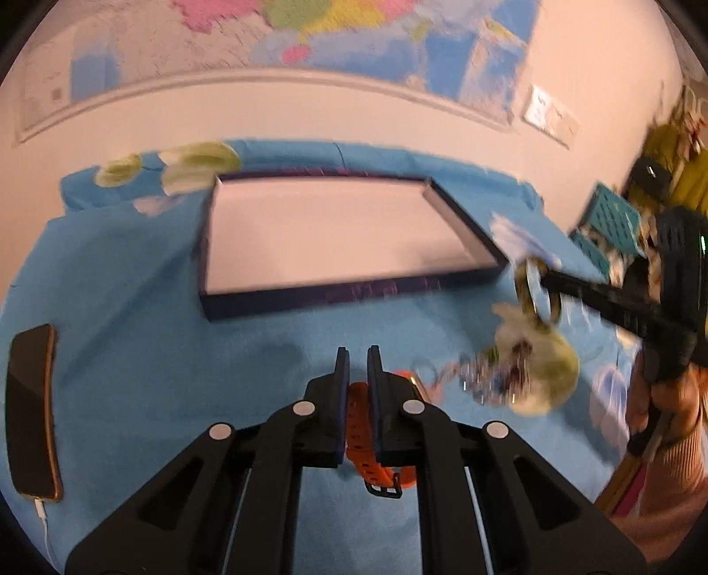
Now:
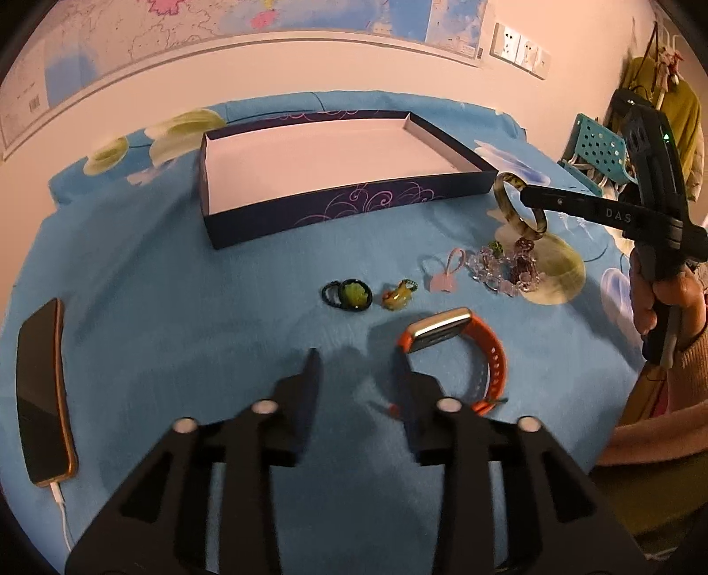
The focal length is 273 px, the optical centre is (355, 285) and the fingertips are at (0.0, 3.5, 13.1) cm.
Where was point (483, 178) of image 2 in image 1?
[493, 271]
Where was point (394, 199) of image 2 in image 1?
[398, 291]
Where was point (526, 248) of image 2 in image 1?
[523, 355]
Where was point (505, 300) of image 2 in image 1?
[489, 411]
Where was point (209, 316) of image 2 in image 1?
[198, 395]
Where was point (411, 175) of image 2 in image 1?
[419, 267]
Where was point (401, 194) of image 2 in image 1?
[406, 286]
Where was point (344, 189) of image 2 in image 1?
[347, 283]
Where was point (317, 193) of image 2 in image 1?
[319, 284]
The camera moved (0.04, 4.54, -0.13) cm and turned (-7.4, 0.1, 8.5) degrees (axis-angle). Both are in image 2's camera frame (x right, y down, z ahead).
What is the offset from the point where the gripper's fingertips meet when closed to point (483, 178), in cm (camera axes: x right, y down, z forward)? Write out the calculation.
Same point in image 1: (493, 271)
Lens distortion: too large to triangulate
Depth ≈ 25.4 cm
Right of the camera ≈ 13.8 cm
Down from the camera ≈ -11.6 cm
From the fingertips = (right, down, depth) − fingertips = (13.8, -11.6, 25.4) − (0.0, 3.5, 13.1) = (13.8, -15.1, 12.3) cm
Between the fingers? no
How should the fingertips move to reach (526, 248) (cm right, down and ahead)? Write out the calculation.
Same point in image 1: (523, 355)
Lens distortion: too large to triangulate
Depth ≈ 21.2 cm
Right of the camera ≈ 15.5 cm
Down from the camera ≈ -3.4 cm
From the fingertips = (right, down, depth) − fingertips = (15.5, -3.4, 21.2) − (0.0, 3.5, 13.1) = (15.5, -6.9, 8.1) cm
Between the fingers? no
